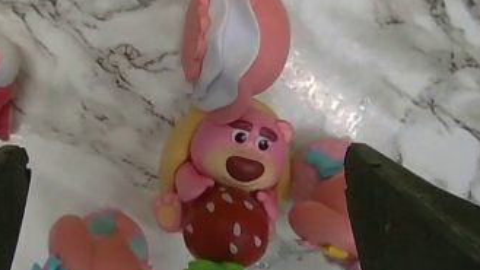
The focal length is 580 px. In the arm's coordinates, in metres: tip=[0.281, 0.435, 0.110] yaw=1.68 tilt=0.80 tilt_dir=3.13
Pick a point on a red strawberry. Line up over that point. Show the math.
Red strawberry: pixel (226, 228)
Where the gripper would land: (165, 115)
Error right in the picture ≈ 0.017 m
Error up in the picture ≈ -0.033 m
Picture right, in the arm's axes = (cos(yaw), sin(yaw)) = (cos(1.68), sin(1.68)) = (-0.109, 0.994)
Picture up, in the arm's axes = (-sin(yaw), cos(yaw)) = (-0.994, -0.109)
Move = error right * picture right + error up * picture up = 0.017 * (-0.109, 0.994) + (-0.033) * (-0.994, -0.109) = (0.031, 0.020) m
Target = tip + move = (0.281, 0.435) + (0.031, 0.020) = (0.312, 0.455) m
Length of the move = sqrt(0.031^2 + 0.020^2) = 0.037 m
Already lined up (within 0.02 m)? 0.037 >= 0.02, so no
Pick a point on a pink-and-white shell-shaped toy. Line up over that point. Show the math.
Pink-and-white shell-shaped toy: pixel (232, 31)
Where the gripper would land: (165, 115)
Error right in the picture ≈ 0.019 m
Error up in the picture ≈ 0.034 m
Picture right, in the arm's axes = (cos(yaw), sin(yaw)) = (cos(1.68), sin(1.68)) = (-0.109, 0.994)
Picture up, in the arm's axes = (-sin(yaw), cos(yaw)) = (-0.994, -0.109)
Move = error right * picture right + error up * picture up = 0.019 * (-0.109, 0.994) + 0.034 * (-0.994, -0.109) = (-0.036, 0.015) m
Target = tip + move = (0.281, 0.435) + (-0.036, 0.015) = (0.245, 0.450) m
Length of the move = sqrt((-0.036)^2 + 0.015^2) = 0.039 m
Already lined up (within 0.02 m)? 0.039 >= 0.02, so no
